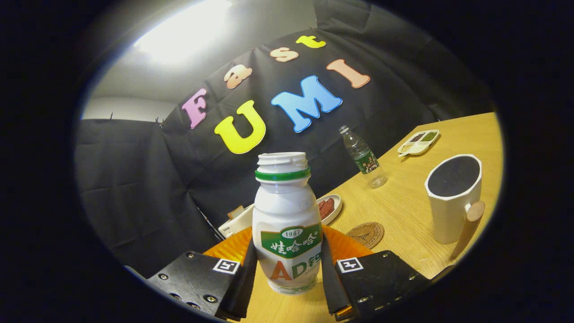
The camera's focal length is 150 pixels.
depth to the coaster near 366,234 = 18.8 centimetres
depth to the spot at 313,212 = 9.6 centimetres
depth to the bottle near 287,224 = 8.7 centimetres
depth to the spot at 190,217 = 74.6 centimetres
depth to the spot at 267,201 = 9.2 centimetres
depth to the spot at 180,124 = 90.2 centimetres
